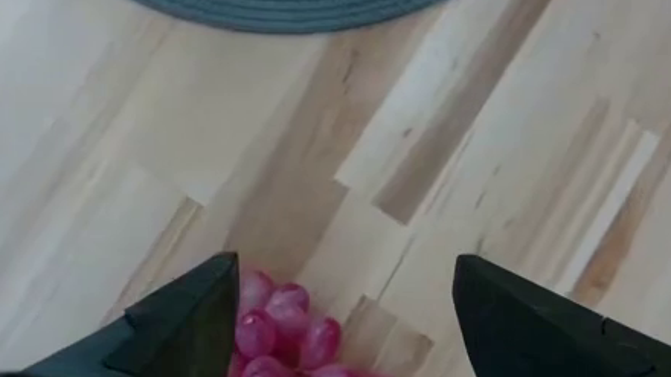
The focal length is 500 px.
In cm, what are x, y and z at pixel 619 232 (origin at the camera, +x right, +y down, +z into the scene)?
(14.6, 2.3, 26.0)

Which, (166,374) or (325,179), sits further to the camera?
(325,179)

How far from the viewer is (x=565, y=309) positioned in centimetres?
7.9

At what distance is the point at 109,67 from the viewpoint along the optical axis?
0.245 metres

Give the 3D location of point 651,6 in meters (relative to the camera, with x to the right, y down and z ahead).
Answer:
(0.168, -0.097, 0.269)

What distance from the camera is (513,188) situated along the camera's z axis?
25.7cm

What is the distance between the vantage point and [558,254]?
0.257 m

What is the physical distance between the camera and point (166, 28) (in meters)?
0.248

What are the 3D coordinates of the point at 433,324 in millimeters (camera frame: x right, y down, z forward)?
(49, 68, 250)

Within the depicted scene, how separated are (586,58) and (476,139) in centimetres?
7.4

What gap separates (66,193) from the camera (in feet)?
0.784

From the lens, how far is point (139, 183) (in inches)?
9.54

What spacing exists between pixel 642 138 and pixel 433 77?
0.375 ft

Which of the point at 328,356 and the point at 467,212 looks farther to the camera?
the point at 467,212

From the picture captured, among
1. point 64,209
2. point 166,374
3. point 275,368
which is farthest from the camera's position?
point 64,209

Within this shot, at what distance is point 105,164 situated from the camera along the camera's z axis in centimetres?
24.2

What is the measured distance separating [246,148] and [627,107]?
0.200m

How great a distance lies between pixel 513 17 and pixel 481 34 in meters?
0.020

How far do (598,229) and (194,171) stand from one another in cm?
20.9

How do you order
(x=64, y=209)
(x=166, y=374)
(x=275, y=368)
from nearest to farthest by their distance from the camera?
1. (x=166, y=374)
2. (x=275, y=368)
3. (x=64, y=209)

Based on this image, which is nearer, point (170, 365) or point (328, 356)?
point (170, 365)

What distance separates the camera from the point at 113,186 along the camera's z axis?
241mm

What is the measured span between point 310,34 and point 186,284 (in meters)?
0.194
